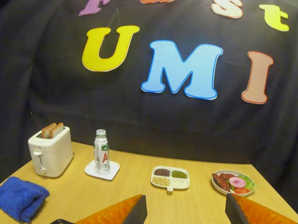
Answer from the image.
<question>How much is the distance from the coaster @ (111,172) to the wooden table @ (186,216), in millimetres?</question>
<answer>Around 364 mm.</answer>
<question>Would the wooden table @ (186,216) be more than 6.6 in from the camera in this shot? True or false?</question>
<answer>true</answer>
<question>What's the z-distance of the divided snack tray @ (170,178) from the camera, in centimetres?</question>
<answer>About 60.7 cm.</answer>
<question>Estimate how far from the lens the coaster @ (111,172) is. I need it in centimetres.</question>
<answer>63.2 cm or so.</answer>
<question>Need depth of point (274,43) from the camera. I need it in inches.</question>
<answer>I'd estimate 23.0 in.</answer>
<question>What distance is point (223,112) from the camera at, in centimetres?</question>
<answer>70.2 cm from the camera.</answer>
